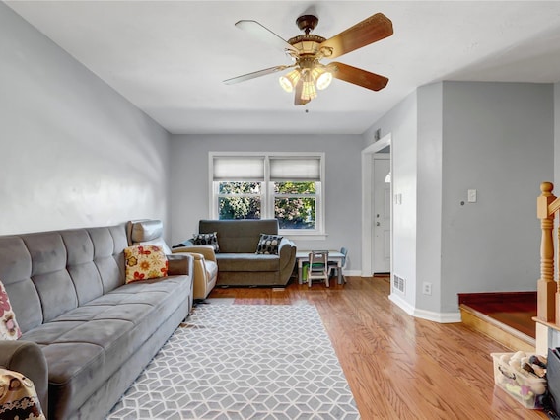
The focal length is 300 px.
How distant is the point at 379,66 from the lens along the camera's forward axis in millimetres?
2876

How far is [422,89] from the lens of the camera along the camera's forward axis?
334 cm

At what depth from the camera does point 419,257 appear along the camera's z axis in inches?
132

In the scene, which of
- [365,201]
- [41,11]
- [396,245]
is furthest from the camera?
[365,201]

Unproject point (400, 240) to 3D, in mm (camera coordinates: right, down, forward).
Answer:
(1507, 375, 3782)

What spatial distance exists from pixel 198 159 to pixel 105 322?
12.9 ft

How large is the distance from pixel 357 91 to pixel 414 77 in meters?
0.61

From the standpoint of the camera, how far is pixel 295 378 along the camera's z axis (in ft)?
7.03

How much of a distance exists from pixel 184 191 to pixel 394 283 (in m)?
3.77

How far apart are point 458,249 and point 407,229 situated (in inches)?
22.3

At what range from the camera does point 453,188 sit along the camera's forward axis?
10.6 ft

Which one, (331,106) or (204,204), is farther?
(204,204)

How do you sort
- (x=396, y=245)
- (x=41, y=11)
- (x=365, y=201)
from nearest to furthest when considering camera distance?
1. (x=41, y=11)
2. (x=396, y=245)
3. (x=365, y=201)

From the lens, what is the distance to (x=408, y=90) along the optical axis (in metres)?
3.45

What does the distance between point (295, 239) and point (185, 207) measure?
205 centimetres

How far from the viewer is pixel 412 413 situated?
1772 millimetres

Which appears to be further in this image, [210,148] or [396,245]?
[210,148]

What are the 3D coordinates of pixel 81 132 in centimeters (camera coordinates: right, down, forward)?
(-183, -71, 282)

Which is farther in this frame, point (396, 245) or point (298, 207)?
point (298, 207)

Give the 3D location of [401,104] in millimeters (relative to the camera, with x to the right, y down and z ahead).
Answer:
(1518, -1319, 3779)

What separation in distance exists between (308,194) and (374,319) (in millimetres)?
2774

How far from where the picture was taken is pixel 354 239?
5.45 metres

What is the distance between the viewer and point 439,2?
1966mm
